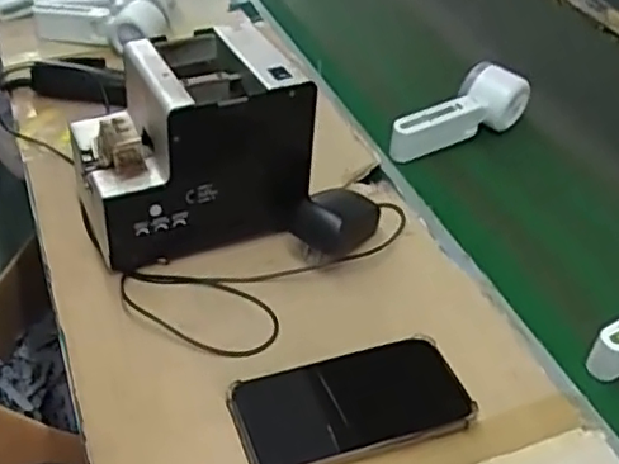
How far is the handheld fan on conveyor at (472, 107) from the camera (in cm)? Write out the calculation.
Edges: (395, 162), (521, 75)
Real size ≈ 15.8 cm
Apparent size = √((521 - 395)² + (162 - 75)²) = 153 px
Focal length ≈ 760 px
Depth = focal length × real size / apparent size = 760 × 15.8 / 153 = 78.5 cm
